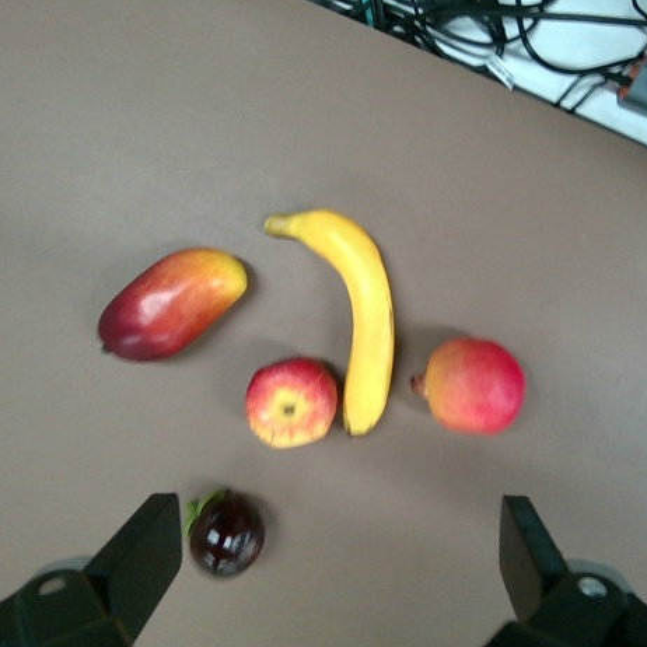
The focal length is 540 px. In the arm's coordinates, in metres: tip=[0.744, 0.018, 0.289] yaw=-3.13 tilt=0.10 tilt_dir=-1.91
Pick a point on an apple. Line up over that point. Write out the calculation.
Apple: at (293, 392)
Going straight down, the gripper lands at: (350, 399)
Error right in the image ≈ -0.042 m
Error up in the image ≈ 0.009 m
Image right, in the arm's axes = (cos(yaw), sin(yaw)) = (cos(-3.13), sin(-3.13)) = (-1.000, -0.012)
Image up, in the arm's axes = (-sin(yaw), cos(yaw)) = (0.012, -1.000)
Move = error right × image right + error up × image up = -0.042 × (-1.000, -0.012) + 0.009 × (0.012, -1.000) = (0.042, -0.008) m
New position = tip + move = (0.744, 0.018) + (0.042, -0.008) = (0.786, 0.010) m
Length of the move = √(0.042² + (-0.008)²) = 0.043 m
Lined up before the move (within 0.02 m)? 0.043 ≥ 0.02, so no
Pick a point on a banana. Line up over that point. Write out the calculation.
Banana: at (331, 234)
Going straight down, the gripper lands at: (350, 399)
Error right in the image ≈ -0.014 m
Error up in the image ≈ 0.128 m
Image right, in the arm's axes = (cos(yaw), sin(yaw)) = (cos(-3.13), sin(-3.13)) = (-1.000, -0.012)
Image up, in the arm's axes = (-sin(yaw), cos(yaw)) = (0.012, -1.000)
Move = error right × image right + error up × image up = -0.014 × (-1.000, -0.012) + 0.128 × (0.012, -1.000) = (0.016, -0.128) m
New position = tip + move = (0.744, 0.018) + (0.016, -0.128) = (0.760, -0.110) m
Length of the move = √(0.016² + (-0.128)²) = 0.129 m
Lined up before the move (within 0.02 m)? 0.129 ≥ 0.02, so no
